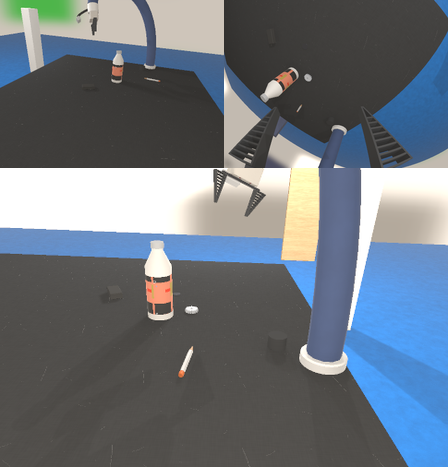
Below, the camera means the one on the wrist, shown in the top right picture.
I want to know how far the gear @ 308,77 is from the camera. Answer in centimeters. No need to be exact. 39 centimeters
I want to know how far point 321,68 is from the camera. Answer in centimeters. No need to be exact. 36 centimeters
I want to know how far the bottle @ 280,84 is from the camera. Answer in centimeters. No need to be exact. 31 centimeters
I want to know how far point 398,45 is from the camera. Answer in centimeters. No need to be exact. 24 centimeters
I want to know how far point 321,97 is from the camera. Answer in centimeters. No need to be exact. 44 centimeters
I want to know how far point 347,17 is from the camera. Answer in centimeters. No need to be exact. 24 centimeters
